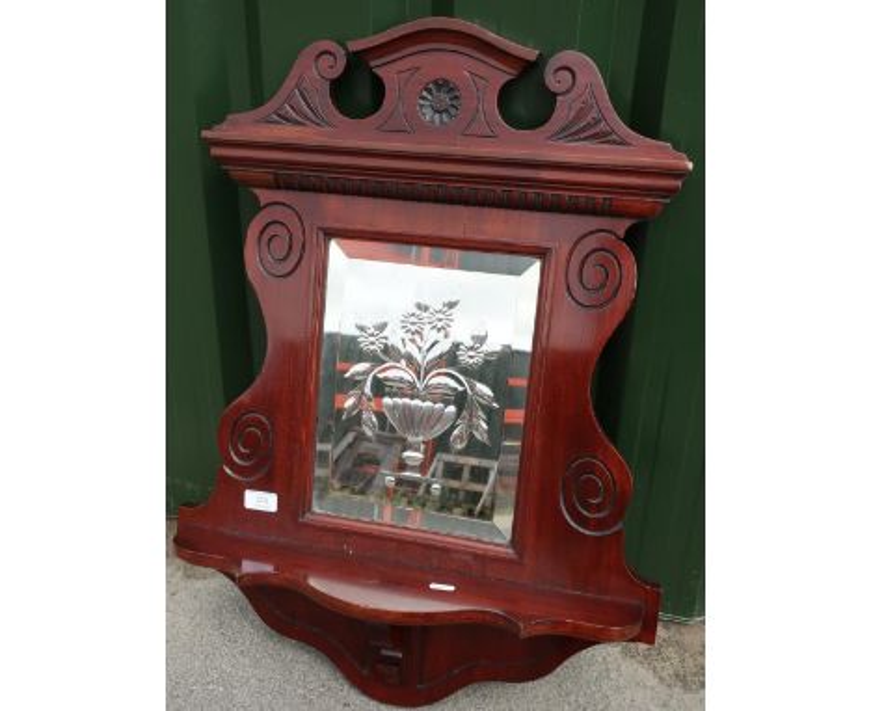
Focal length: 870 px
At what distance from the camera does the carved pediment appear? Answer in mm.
939
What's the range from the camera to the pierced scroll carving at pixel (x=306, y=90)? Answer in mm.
975
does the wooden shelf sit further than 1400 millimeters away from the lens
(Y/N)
N
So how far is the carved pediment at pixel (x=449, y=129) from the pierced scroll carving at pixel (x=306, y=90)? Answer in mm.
173
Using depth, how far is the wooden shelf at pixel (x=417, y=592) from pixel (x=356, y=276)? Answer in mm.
369
